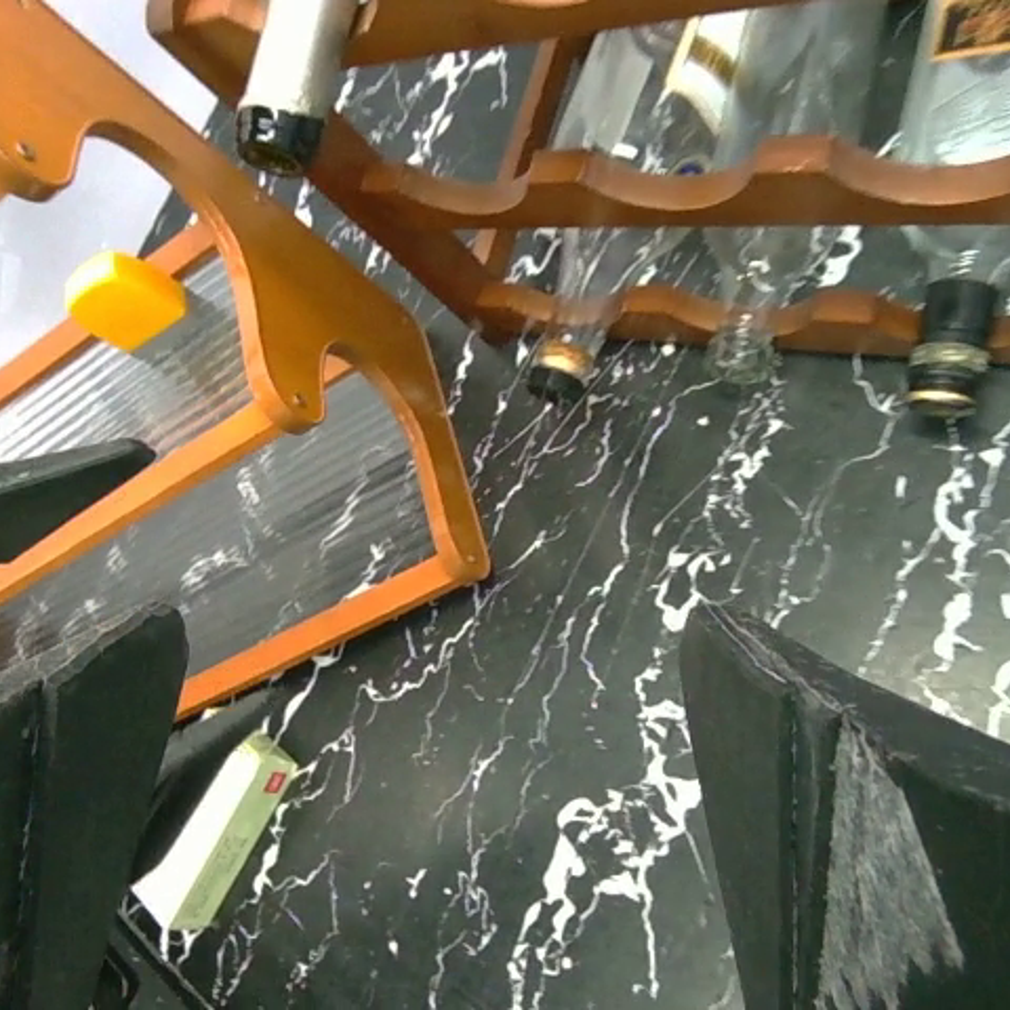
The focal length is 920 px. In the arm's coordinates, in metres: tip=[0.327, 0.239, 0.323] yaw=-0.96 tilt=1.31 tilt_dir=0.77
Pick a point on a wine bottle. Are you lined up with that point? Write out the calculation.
Wine bottle: pixel (1008, 57)
Spot straight below the gripper: (817, 782)
Gap right in the picture ≈ 0.133 m
Gap up in the picture ≈ 0.270 m
Picture right, in the arm's axes = (cos(yaw), sin(yaw)) = (cos(-0.96), sin(-0.96)) = (0.574, -0.819)
Picture up, in the arm's axes = (-sin(yaw), cos(yaw)) = (0.819, 0.574)
Move = gap right × picture right + gap up × picture up = 0.133 × (0.574, -0.819) + 0.270 × (0.819, 0.574) = (0.297, 0.046) m
Target = tip + move = (0.327, 0.239) + (0.297, 0.046) = (0.624, 0.285) m
Length of the move = √(0.297² + 0.046²) = 0.301 m
Lined up (within 0.02 m)? 0.301 ≥ 0.02, so no
